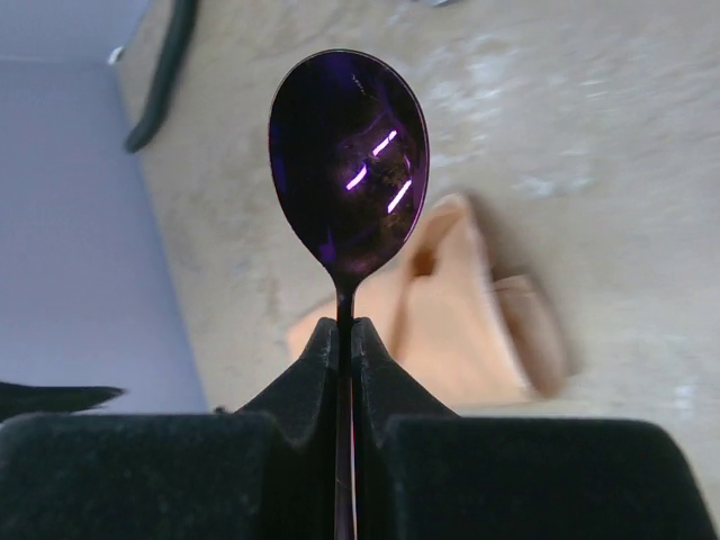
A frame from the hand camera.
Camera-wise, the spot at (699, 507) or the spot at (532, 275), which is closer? The spot at (699, 507).
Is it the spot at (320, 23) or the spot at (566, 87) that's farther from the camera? The spot at (320, 23).
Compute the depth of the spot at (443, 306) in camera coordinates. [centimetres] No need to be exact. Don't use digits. Thirty centimetres.
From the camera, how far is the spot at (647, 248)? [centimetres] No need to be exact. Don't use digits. Twenty-five centimetres.
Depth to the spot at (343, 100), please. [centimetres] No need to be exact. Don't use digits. Eleven centimetres.
